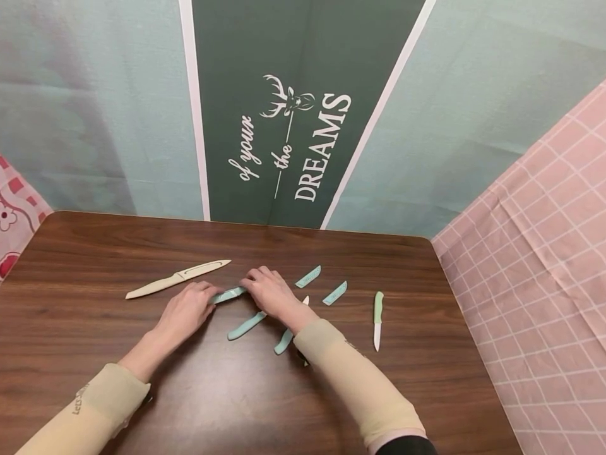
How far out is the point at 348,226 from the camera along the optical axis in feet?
2.687

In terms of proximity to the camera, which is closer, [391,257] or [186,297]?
[186,297]

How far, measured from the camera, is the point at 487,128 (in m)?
0.563

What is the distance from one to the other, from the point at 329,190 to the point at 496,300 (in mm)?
463

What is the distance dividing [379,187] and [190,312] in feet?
1.648

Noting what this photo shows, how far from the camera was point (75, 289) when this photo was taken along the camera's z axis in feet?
1.876

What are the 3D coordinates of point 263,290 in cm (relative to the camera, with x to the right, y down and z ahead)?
(-7.3, 13.1, 54.4)

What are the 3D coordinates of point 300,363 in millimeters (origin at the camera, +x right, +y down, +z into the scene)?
(-5, 295, 570)

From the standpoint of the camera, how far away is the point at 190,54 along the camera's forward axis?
1.364 ft

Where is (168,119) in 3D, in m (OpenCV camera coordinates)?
(-0.233, -0.207, 0.502)

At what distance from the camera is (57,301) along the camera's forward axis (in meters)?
0.550

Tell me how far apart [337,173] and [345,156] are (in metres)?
0.050

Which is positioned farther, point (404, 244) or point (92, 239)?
point (404, 244)

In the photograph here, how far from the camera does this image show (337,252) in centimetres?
77.1

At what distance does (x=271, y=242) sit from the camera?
756mm

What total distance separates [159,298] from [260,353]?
0.241 metres

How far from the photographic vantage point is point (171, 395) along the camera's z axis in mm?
496

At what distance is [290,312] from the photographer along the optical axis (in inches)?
20.33

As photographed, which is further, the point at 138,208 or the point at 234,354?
the point at 138,208

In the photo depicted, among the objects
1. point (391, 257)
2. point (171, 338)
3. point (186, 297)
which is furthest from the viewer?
point (391, 257)

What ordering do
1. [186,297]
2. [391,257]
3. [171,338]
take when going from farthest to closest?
[391,257]
[186,297]
[171,338]

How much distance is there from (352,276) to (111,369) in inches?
20.21

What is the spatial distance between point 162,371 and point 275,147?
0.503 meters
